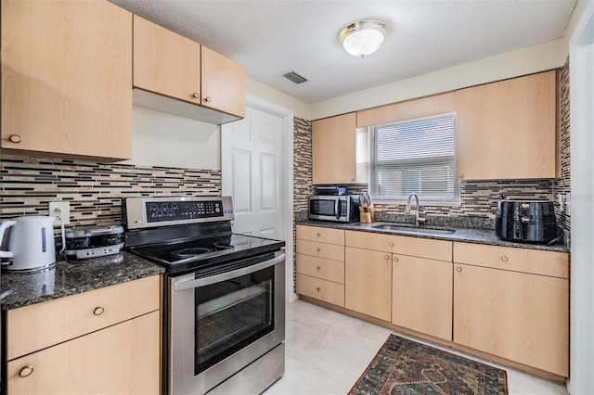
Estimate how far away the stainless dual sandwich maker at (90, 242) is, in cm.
142.5
